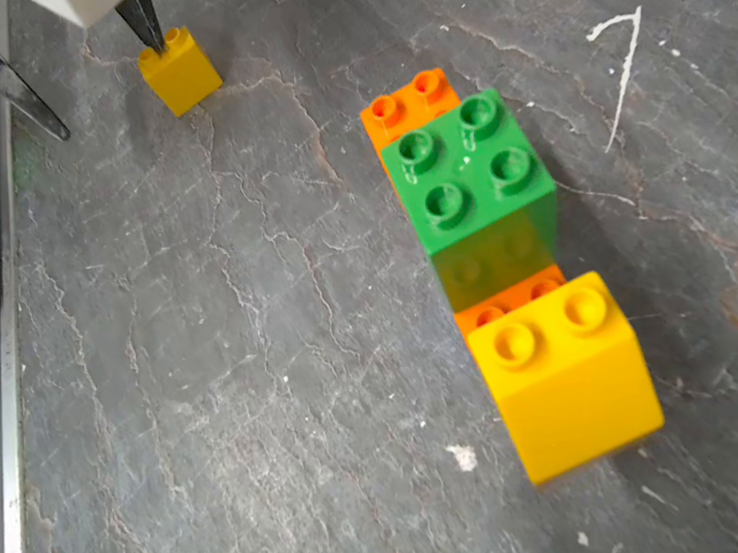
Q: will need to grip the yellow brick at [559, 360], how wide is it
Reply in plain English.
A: Around 3.2 centimeters across.
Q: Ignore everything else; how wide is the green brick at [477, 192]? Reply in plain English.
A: That'd be about 3.2 centimeters.
